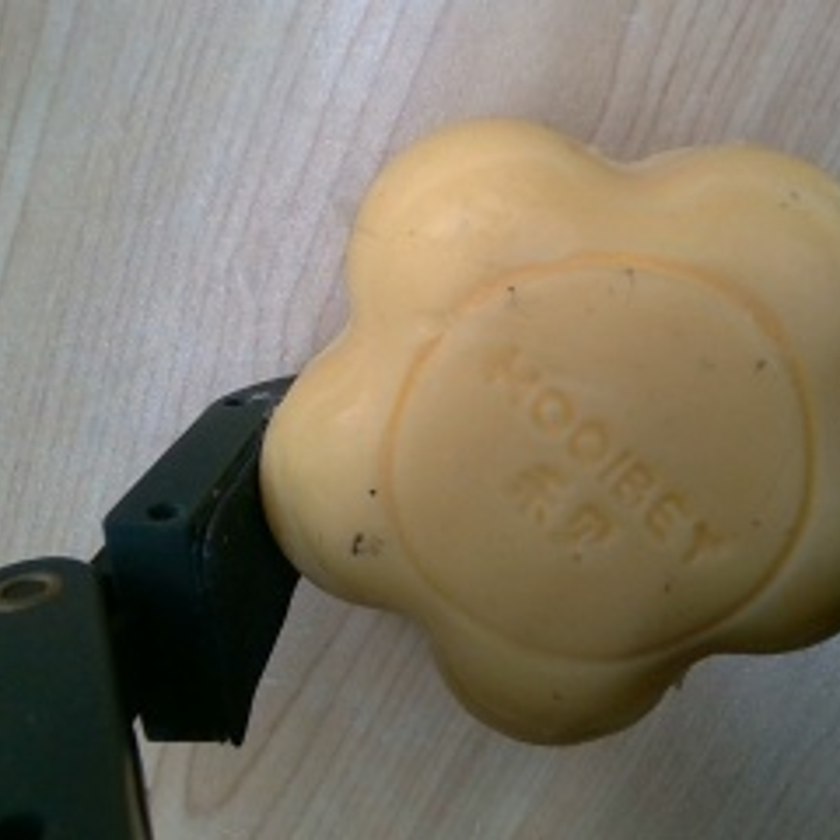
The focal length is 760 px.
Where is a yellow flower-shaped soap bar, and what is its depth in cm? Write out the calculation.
Position in the image: (579, 474)
Opposite edges: (581, 148), (581, 736)
Span in the image = 736 - 148 = 588 px
Actual span ~ 5.2 cm
Distance = focal length * actual span / span in the image = 760 * 5.2 / 588 = 6.7 cm
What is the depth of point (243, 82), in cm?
9.3
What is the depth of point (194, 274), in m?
0.100
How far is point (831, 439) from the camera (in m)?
0.065
